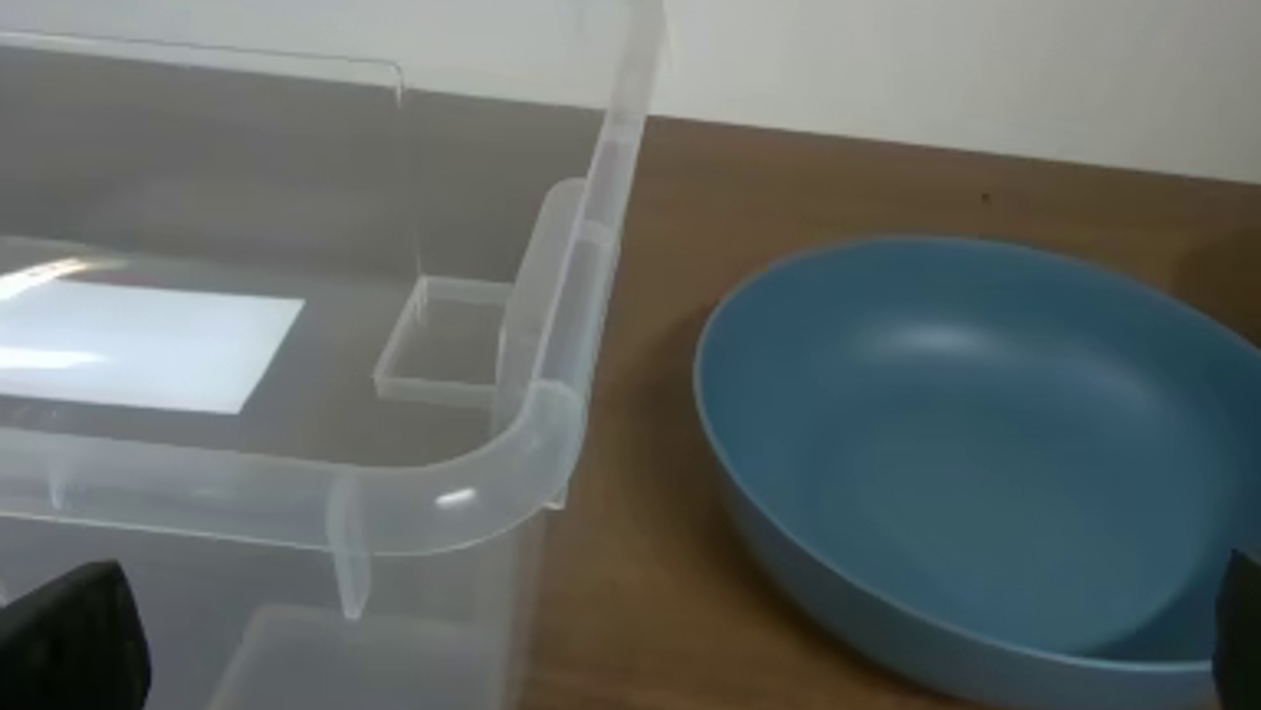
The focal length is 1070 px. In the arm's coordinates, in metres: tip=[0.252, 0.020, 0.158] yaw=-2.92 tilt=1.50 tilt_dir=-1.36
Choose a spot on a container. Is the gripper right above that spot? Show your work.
Container: pixel (119, 221)
Spot straight below the gripper: below the picture
Offset right in the picture ≈ -0.214 m
Offset up in the picture ≈ 0.323 m
Picture right, in the arm's axes = (cos(yaw), sin(yaw)) = (cos(-2.92), sin(-2.92)) = (-0.976, -0.220)
Picture up, in the arm's axes = (-sin(yaw), cos(yaw)) = (0.220, -0.976)
Move = offset right * picture right + offset up * picture up = -0.214 * (-0.976, -0.220) + 0.323 * (0.220, -0.976) = (0.280, -0.268) m
Goal = tip + move = (0.252, 0.020) + (0.280, -0.268) = (0.532, -0.248) m
Distance to move = sqrt(0.280^2 + (-0.268)^2) = 0.388 m
Lined up (within 0.02 m)? 0.388 >= 0.02, so no
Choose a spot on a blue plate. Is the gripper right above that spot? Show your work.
Blue plate: pixel (1009, 442)
Spot straight below the gripper: below the picture
Offset right in the picture ≈ 0.138 m
Offset up in the picture ≈ 0.229 m
Picture right, in the arm's axes = (cos(yaw), sin(yaw)) = (cos(-2.92), sin(-2.92)) = (-0.976, -0.220)
Picture up, in the arm's axes = (-sin(yaw), cos(yaw)) = (0.220, -0.976)
Move = offset right * picture right + offset up * picture up = 0.138 * (-0.976, -0.220) + 0.229 * (0.220, -0.976) = (-0.084, -0.254) m
Goal = tip + move = (0.252, 0.020) + (-0.084, -0.254) = (0.168, -0.234) m
Distance to move = sqrt((-0.084)^2 + (-0.254)^2) = 0.268 m
Lined up (within 0.02 m)? 0.268 >= 0.02, so no
